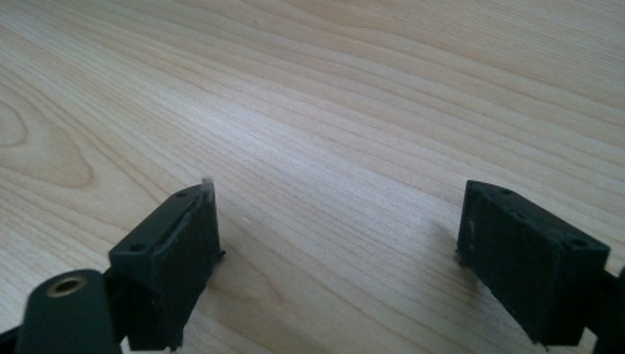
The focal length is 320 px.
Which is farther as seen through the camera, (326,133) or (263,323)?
(326,133)

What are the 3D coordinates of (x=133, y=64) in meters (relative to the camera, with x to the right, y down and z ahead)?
(-0.082, -0.052, 0.146)

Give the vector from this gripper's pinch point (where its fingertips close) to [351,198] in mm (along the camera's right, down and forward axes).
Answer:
(5, -1, 2)

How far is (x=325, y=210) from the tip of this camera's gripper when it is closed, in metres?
0.005

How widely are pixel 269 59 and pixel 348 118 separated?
49mm

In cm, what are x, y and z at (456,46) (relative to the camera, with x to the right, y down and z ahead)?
(7.1, -6.4, 15.5)

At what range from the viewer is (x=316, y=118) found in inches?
5.19

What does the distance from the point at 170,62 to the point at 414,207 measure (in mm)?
124

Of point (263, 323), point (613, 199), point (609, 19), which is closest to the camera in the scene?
point (263, 323)

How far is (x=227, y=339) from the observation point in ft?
0.303

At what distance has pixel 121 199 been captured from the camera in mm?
113

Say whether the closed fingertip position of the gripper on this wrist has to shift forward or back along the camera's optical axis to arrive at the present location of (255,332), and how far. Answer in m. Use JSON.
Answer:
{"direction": "back", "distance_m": 0.019}

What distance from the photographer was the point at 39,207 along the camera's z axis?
11.1 centimetres

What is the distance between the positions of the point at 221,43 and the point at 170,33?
0.028 m

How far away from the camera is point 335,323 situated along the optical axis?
0.095 m

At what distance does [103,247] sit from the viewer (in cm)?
10.5

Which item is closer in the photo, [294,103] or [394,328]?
[394,328]

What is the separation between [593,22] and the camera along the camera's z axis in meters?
0.165

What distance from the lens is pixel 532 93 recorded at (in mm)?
141

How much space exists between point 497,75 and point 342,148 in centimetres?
8.4

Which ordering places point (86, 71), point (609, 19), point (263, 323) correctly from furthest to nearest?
point (609, 19) → point (86, 71) → point (263, 323)

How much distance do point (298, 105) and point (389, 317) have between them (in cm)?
8.8

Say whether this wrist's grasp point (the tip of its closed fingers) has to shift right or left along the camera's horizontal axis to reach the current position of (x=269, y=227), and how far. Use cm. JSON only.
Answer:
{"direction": "left", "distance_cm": 2.3}

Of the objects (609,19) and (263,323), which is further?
(609,19)

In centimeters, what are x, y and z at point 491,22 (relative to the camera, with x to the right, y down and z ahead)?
(9.3, -8.0, 16.4)

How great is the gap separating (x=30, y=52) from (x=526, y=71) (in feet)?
0.761

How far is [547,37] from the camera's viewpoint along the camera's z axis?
6.26 inches
